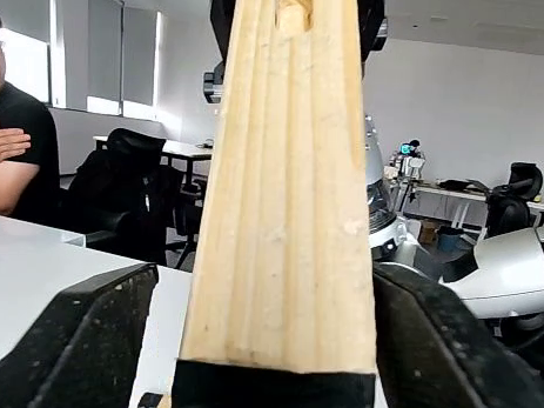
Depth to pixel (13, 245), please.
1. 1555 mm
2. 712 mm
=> 2
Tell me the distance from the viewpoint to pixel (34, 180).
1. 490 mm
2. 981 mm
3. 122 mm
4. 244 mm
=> 2
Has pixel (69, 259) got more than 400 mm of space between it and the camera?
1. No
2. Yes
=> 2
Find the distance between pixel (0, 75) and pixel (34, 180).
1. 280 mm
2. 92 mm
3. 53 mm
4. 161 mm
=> 1
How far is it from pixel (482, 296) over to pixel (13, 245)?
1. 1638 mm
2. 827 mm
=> 2
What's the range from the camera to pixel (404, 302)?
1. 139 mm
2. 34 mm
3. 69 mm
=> 3
